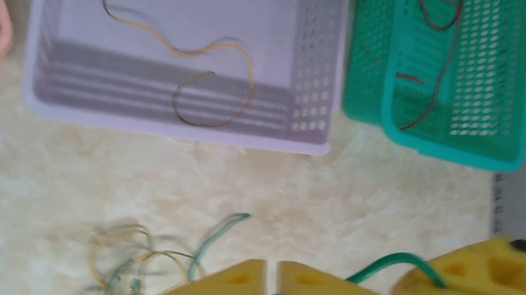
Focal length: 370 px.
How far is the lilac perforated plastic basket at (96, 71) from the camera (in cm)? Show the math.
True size ≈ 25.7 cm
Opposite edges: (32, 9), (344, 36)
Size in pixels = sqrt((344 - 32)^2 + (36 - 9)^2) = 313 px
Distance from the camera = focal length * true size / size in pixels = 370 * 25.7 / 313 = 30.4 cm
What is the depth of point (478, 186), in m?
0.60
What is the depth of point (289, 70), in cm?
42.0
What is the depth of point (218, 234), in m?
0.38
